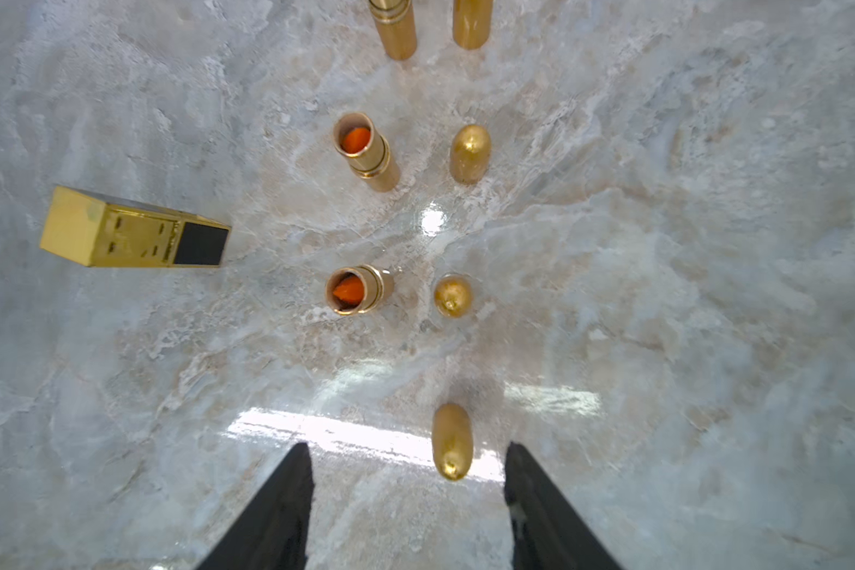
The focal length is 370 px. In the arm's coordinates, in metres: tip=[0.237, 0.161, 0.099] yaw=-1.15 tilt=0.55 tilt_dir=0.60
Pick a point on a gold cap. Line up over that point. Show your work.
Gold cap: at (452, 440)
Going straight down, the gripper lands at: (435, 373)
Offset right in the image ≈ 0.008 m
Offset up in the image ≈ -0.018 m
Image right, in the arm's axes = (cos(yaw), sin(yaw)) = (cos(-1.15), sin(-1.15)) = (0.408, -0.913)
Image up, in the arm's axes = (-sin(yaw), cos(yaw)) = (0.913, 0.408)
Move = offset right × image right + offset up × image up = 0.008 × (0.408, -0.913) + (-0.018) × (0.913, 0.408) = (-0.013, -0.015) m
Target = tip + move = (0.237, 0.161) + (-0.013, -0.015) = (0.224, 0.146) m
Length of the move = √((-0.013)² + (-0.015)²) = 0.01985 m
Already lined up (within 0.02 m)? 0.01985 < 0.02, so yes
